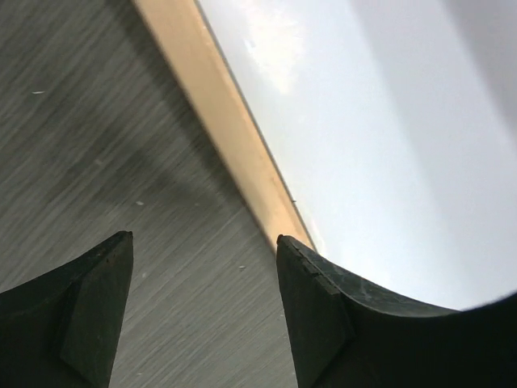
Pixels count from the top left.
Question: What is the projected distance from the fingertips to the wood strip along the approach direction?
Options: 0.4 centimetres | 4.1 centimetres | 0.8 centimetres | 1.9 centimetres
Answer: 4.1 centimetres

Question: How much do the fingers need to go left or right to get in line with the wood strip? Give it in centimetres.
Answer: 0.8 centimetres to the right

